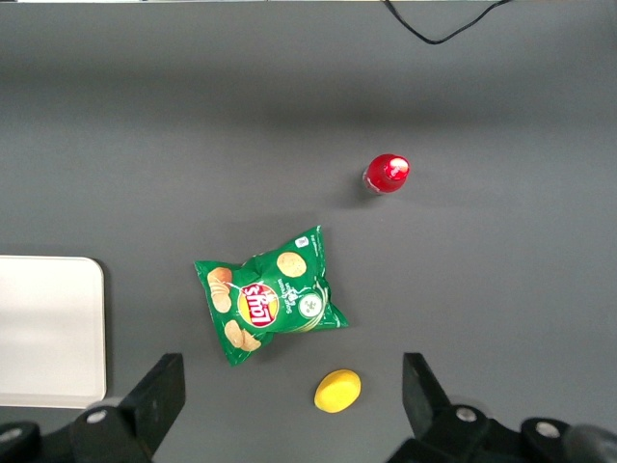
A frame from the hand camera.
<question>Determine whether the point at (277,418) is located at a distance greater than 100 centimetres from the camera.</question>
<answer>No.</answer>
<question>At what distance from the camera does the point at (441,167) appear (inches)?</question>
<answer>23.8 inches, roughly.</answer>
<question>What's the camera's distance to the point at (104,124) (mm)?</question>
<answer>I'd estimate 591 millimetres.</answer>
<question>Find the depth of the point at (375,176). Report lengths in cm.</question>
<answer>About 50.2 centimetres.</answer>
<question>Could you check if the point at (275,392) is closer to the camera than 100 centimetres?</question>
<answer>Yes.</answer>
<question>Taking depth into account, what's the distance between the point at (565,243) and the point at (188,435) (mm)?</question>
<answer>About 685 millimetres.</answer>
